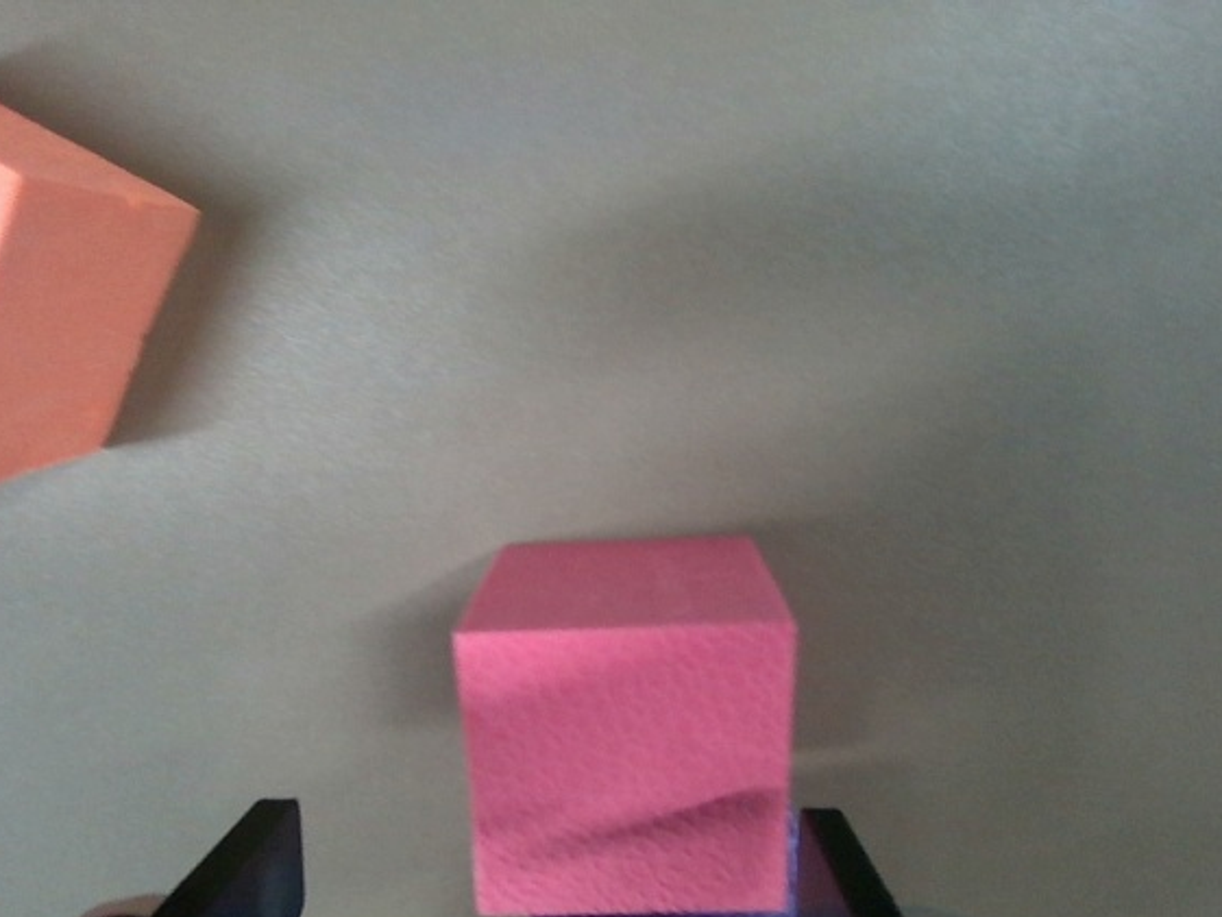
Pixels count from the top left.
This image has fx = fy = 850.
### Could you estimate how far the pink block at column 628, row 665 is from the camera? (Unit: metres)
0.151m

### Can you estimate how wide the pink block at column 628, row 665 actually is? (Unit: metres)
0.059m

